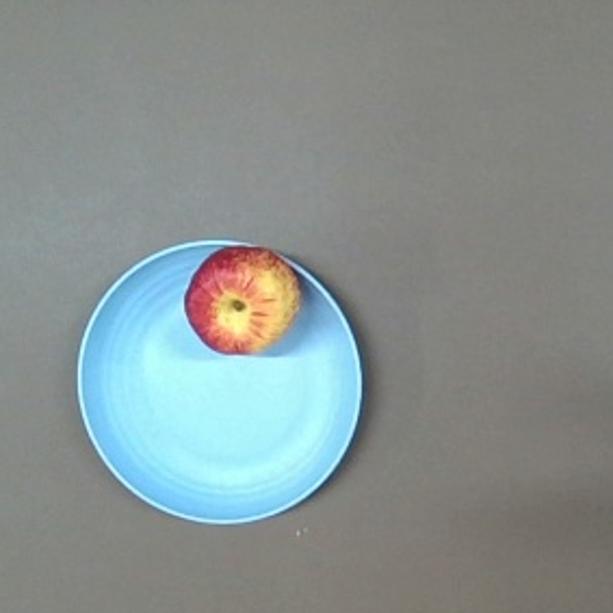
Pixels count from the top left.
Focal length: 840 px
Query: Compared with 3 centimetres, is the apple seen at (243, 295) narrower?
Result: No
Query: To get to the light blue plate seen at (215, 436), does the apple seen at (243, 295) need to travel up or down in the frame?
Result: Down
